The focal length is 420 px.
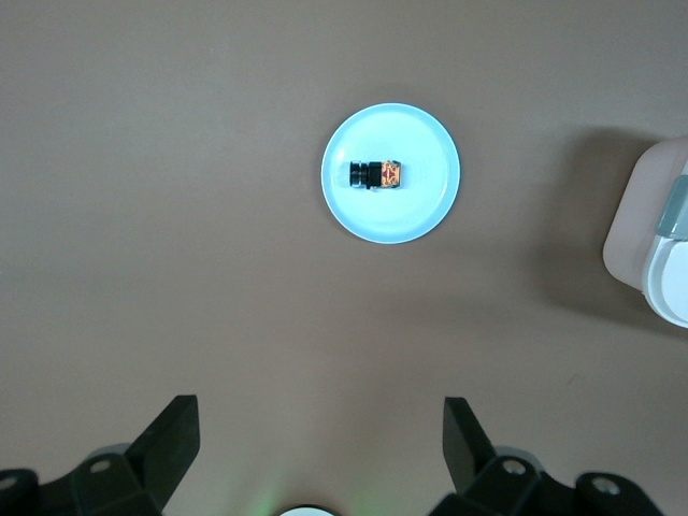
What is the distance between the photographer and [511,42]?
538mm

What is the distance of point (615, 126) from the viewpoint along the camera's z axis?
0.55 m

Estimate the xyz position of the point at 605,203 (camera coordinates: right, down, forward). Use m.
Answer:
(0.358, -0.082, 0.573)

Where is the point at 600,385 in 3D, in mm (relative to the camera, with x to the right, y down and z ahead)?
(384, 186, 627)

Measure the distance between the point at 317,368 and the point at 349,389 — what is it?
0.06m

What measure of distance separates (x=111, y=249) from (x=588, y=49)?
2.351 feet

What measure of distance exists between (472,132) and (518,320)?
279 mm

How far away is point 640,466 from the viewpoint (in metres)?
0.65

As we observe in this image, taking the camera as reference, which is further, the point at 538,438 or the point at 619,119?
the point at 538,438

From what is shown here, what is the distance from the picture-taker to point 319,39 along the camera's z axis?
1.794 ft

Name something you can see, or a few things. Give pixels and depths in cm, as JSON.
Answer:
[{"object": "blue plate", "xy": [421, 205], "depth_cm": 57.8}, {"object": "orange switch", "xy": [376, 173], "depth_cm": 55.3}, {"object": "white box", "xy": [658, 230], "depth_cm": 43.4}]

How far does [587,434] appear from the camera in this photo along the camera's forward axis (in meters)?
0.64

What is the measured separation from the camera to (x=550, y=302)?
0.60 m

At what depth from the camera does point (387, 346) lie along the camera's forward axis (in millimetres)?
628

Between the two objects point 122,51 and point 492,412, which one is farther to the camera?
point 492,412

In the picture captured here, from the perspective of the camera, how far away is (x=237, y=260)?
2.004 ft

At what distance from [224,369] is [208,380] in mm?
33

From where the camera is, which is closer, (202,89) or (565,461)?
(202,89)
